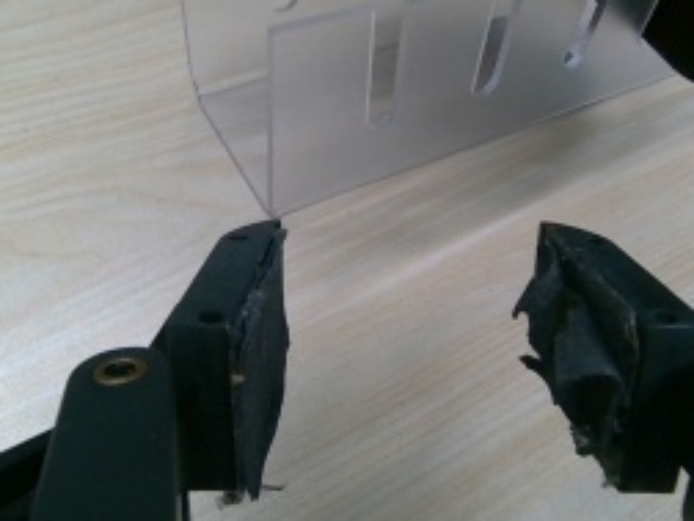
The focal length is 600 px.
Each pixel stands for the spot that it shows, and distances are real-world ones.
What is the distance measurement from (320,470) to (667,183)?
164 millimetres

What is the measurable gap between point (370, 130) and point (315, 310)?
5.5 centimetres

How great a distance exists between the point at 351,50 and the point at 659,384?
0.11m

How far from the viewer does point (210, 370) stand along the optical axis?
2.96 inches

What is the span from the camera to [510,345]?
170 millimetres

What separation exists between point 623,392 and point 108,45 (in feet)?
0.74

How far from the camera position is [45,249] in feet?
0.57

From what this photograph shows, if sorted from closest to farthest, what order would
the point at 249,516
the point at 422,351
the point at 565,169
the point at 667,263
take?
the point at 249,516
the point at 422,351
the point at 667,263
the point at 565,169

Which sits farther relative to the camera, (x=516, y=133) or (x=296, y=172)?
(x=516, y=133)

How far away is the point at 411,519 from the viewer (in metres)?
0.14

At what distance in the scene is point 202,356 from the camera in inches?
2.95

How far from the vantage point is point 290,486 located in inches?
5.61

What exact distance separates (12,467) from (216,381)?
0.078ft

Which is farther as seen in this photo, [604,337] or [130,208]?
[130,208]

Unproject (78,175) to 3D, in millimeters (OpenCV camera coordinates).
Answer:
(-86, -27, 192)

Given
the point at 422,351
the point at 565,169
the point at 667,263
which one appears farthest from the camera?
the point at 565,169

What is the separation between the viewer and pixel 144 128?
0.679ft

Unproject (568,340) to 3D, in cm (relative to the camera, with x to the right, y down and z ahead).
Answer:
(3.2, 1.1, 8.5)

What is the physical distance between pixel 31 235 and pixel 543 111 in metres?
0.18

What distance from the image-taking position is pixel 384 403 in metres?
0.16

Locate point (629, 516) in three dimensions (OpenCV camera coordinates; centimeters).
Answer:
(6.9, 6.2, 14.5)

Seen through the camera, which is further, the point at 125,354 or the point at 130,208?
the point at 130,208

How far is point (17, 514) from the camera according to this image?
6.5cm
